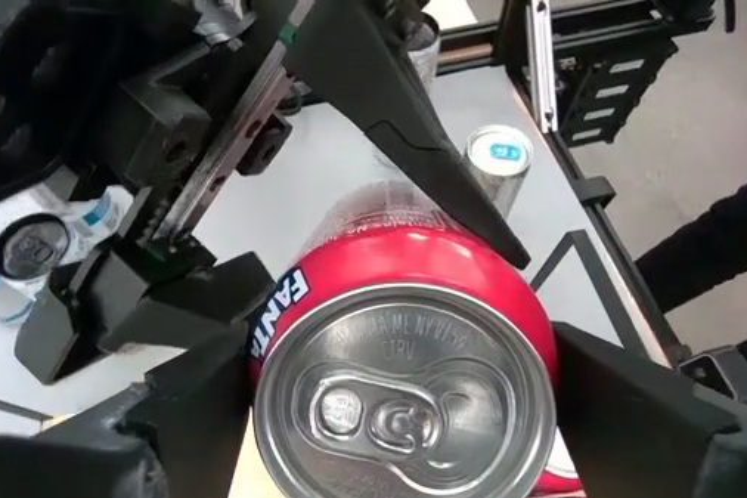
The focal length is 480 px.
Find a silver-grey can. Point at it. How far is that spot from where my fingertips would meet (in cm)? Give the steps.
Where the fingertips would meet: pixel (396, 354), depth ≈ 11.0 cm
Silver-grey can: pixel (498, 152), depth ≈ 38.2 cm
Ahead = object depth - fingertip depth = 38.2 - 11.0 = 27.2 cm
Right of the fingertips ≈ 10.7 cm
Down from the fingertips ≈ -11.3 cm
Total distance = √(ahead² + right² + down²) = √(27.2² + 10.7² + (-11.3)²) = 31.3 cm
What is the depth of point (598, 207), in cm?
51.2
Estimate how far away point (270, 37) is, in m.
0.12
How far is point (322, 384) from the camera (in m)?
0.08
